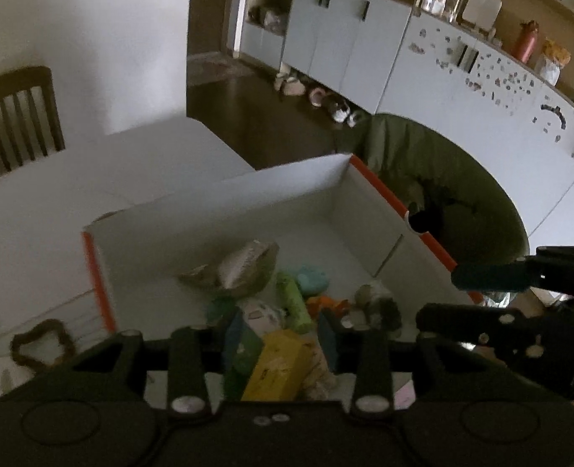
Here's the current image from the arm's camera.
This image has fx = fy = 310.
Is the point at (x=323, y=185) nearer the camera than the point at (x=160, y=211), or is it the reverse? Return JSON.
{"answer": "point at (x=160, y=211)"}
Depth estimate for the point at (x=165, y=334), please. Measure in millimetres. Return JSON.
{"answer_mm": 269}
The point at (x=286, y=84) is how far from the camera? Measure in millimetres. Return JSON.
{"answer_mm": 2200}
